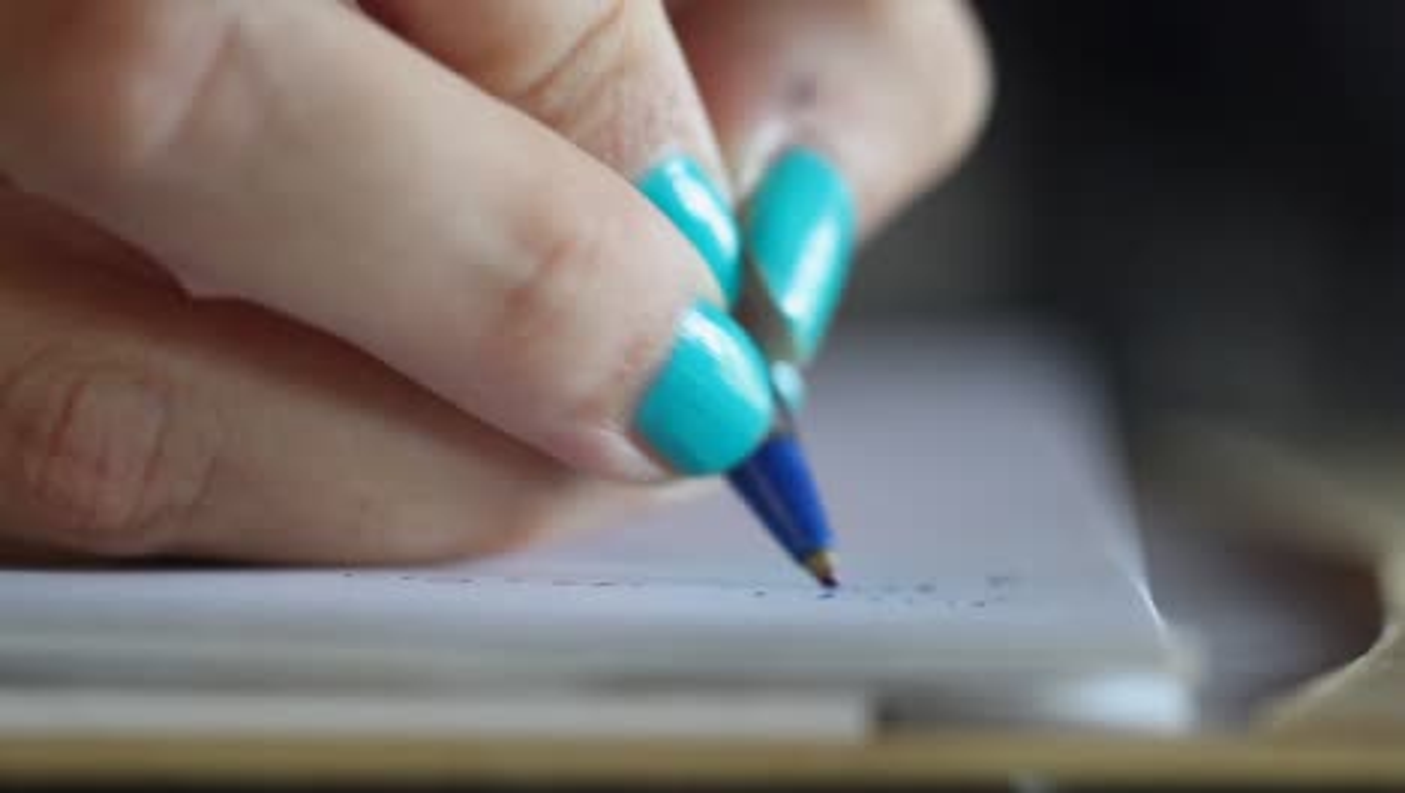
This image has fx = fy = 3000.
In this image, the depth of the blue pen near (776, 325) is roughly 0.165 m.
